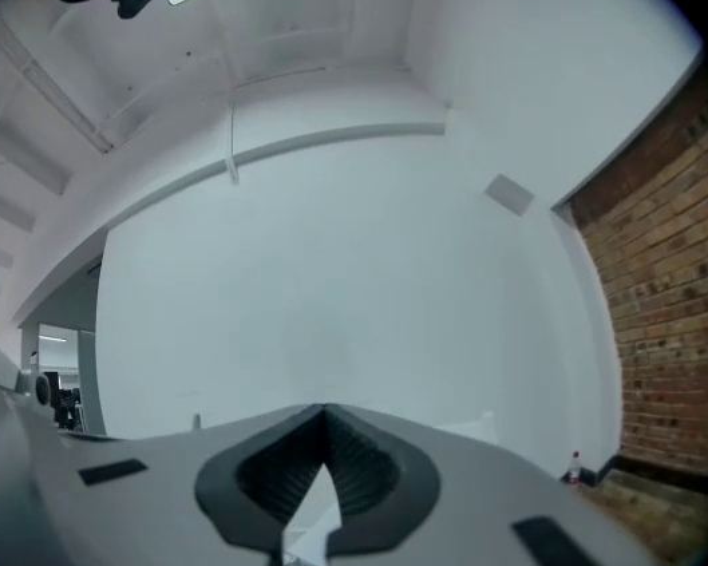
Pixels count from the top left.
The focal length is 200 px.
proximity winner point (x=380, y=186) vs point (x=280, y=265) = Point (x=280, y=265).
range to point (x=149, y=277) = 684 mm.
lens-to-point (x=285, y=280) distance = 717 mm.
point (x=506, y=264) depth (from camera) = 805 mm.
